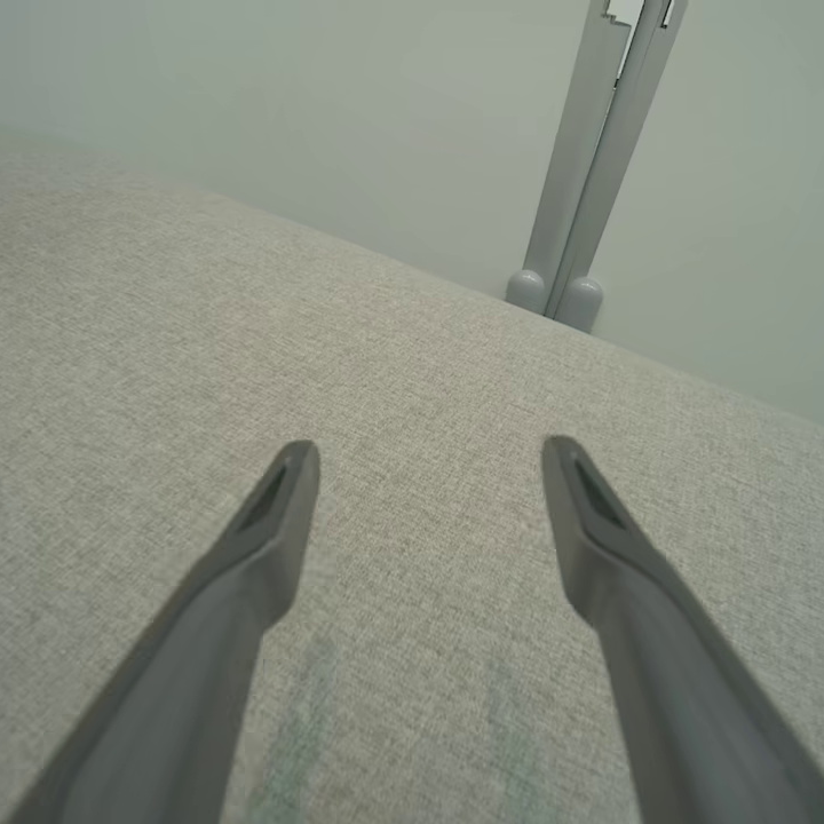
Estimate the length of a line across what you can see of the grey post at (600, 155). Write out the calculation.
Actual size ~ 7.0 cm
Edge pixels: (554, 142), (629, 164)
Size in the image = sqrt((629 - 554)**2 + (164 - 142)**2) = 78 px
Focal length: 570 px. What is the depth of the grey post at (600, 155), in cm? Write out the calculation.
Depth = focal length * actual size / size in the image = 570 * 7.0 / 78 = 51.2 cm
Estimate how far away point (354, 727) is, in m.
0.134
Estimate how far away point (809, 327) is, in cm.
51.7
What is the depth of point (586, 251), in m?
0.563
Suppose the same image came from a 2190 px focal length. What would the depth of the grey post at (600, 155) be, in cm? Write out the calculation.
Depth = focal length * actual size / size in the image = 2190 * 7.0 / 78 = 196.5 cm
